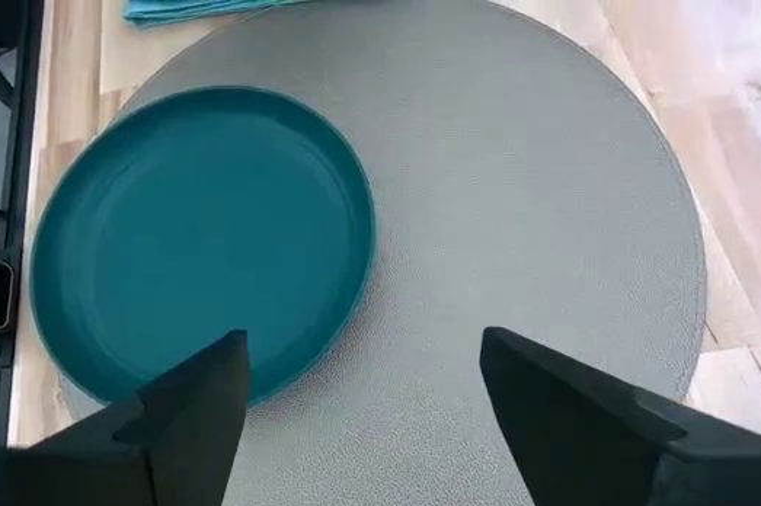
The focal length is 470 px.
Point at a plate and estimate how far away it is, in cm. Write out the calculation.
Location: (205, 239)
Opposite edges: (35, 242), (373, 245)
Apparent span = sqrt((373 - 35)**2 + (245 - 242)**2) = 338 px
Physical span ~ 19.8 cm
Depth = focal length * physical span / apparent span = 470 * 19.8 / 338 = 27.5 cm
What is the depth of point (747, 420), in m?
0.220
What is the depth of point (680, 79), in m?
0.284
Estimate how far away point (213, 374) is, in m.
0.080
